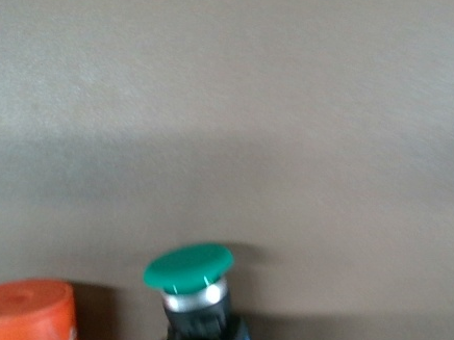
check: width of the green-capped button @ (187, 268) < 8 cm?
Yes.
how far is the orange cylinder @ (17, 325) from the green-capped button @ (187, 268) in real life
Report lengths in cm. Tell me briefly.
The Euclidean distance from the green-capped button @ (187, 268) to the orange cylinder @ (17, 325) measures 7.5 cm.
